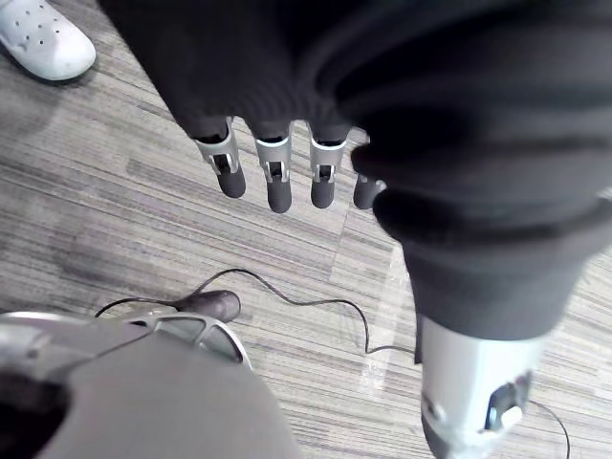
**Question:** From this vantage point, how far off is pixel (x=34, y=242)?
**Answer:** 48.4 centimeters

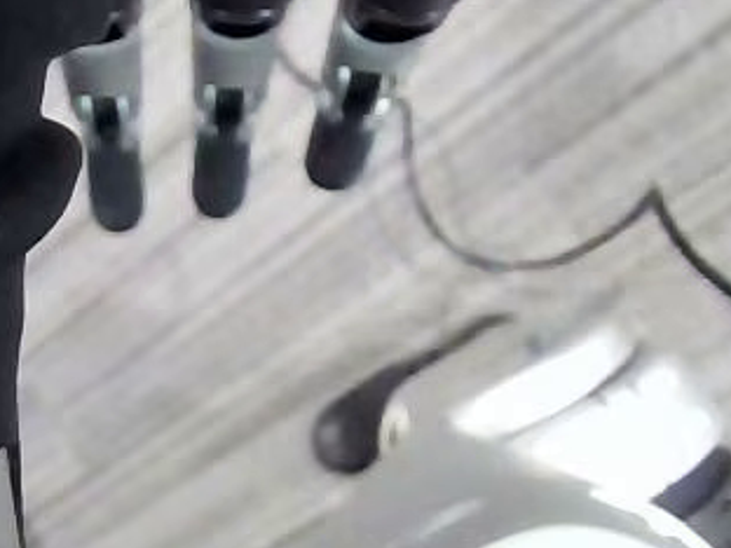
**Question:** From this vantage point, how far off is pixel (x=568, y=69)?
**Answer:** 52.4 centimeters

